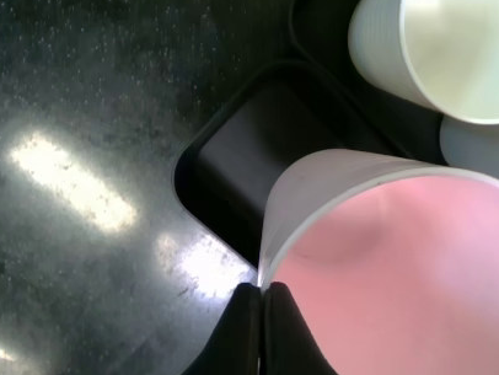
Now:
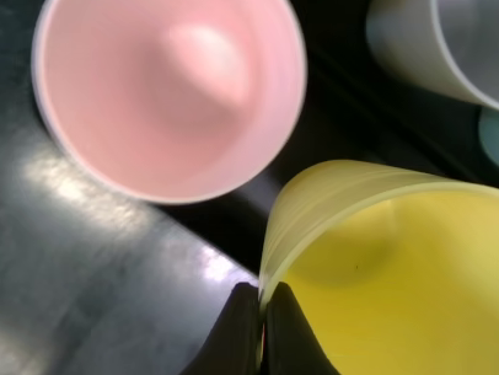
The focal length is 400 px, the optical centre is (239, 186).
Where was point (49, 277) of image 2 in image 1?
[141, 314]
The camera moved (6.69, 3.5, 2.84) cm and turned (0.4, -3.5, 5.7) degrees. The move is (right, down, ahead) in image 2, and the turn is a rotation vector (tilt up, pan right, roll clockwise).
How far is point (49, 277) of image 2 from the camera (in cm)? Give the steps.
Same point in image 1: (141, 314)
Lens distortion: small
Corrected for the turn = (141, 314) rotated by (-0.4, 3.5, -5.7) degrees = (179, 323)
Disparity in x = 179 - 49 = 130 px
Pixels from centre = 179 - 239 = -60 px
Depth = (focal length * move right - pixels from centre * move ahead) / disparity = (400 * 6.69 - (-60) * 2.84) / 130 = (2676 - (-170.4)) / 130 = 2846.4 / 130 = 21.9 cm
